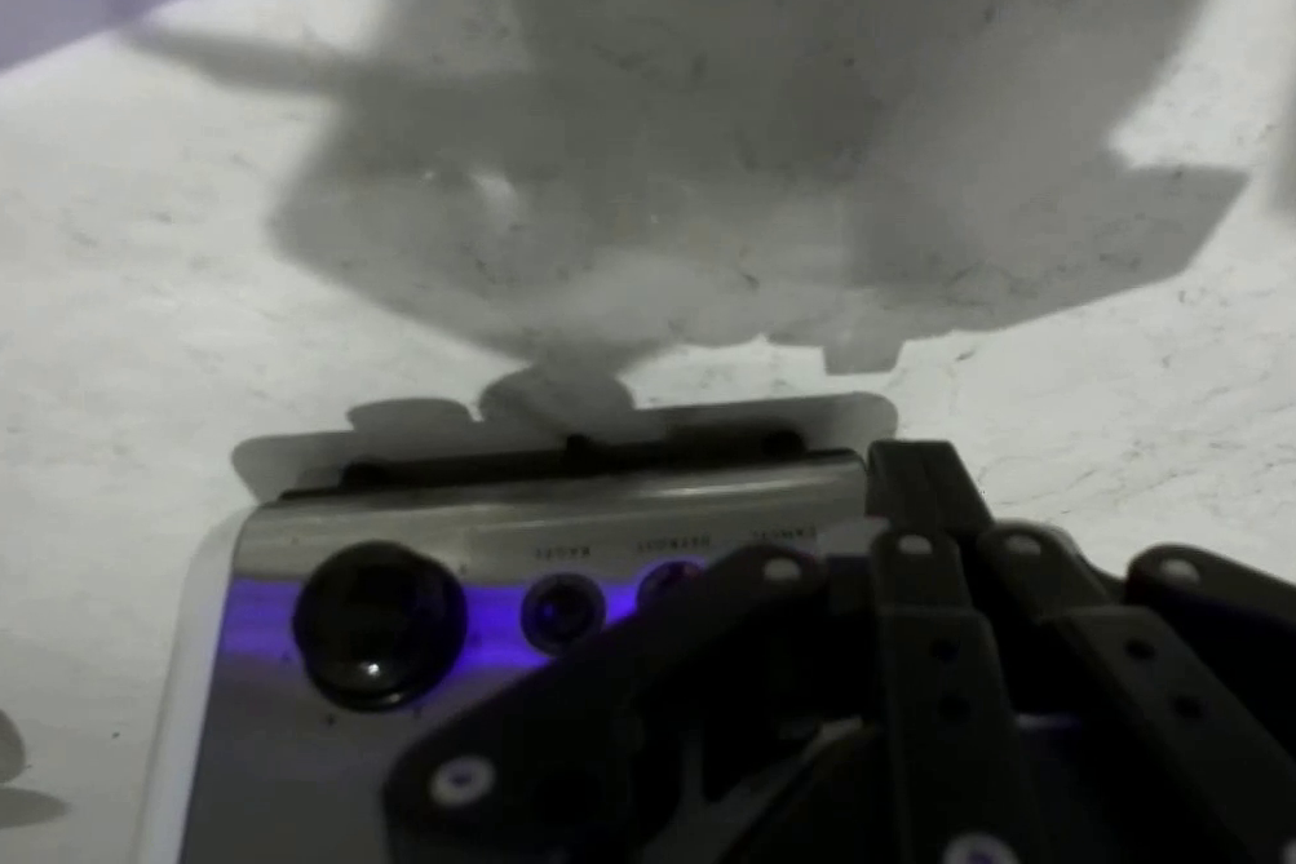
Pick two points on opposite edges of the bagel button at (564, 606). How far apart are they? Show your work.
Real span ~ 1.7 cm
Edge pixels: (523, 633), (598, 585)
Apparent span = sqrt((598 - 523)**2 + (633 - 585)**2) = 89 px
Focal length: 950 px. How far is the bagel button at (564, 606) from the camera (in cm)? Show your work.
Distance from the camera = focal length * real span / apparent span = 950 * 1.7 / 89 = 18.1 cm
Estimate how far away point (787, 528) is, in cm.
20.3
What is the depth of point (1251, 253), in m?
0.194
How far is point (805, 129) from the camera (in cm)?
15.1
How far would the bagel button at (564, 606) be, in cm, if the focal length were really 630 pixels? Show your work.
Distance from the camera = focal length * real span / apparent span = 630 * 1.7 / 89 = 12.0 cm
